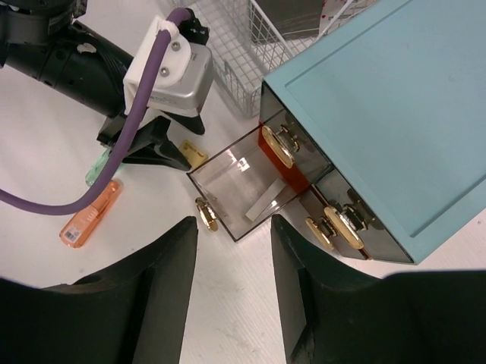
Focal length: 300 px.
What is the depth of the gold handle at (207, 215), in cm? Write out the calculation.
Real size ~ 3.7 cm
Opposite edges: (199, 198), (215, 231)
Size in pixels = sqrt((215 - 199)**2 + (231 - 198)**2) = 37 px
Distance = focal length * real size / size in pixels = 300 * 3.7 / 37 = 30.0 cm
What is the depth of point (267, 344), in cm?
31.2
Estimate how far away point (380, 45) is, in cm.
22.1
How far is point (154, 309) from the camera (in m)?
0.083
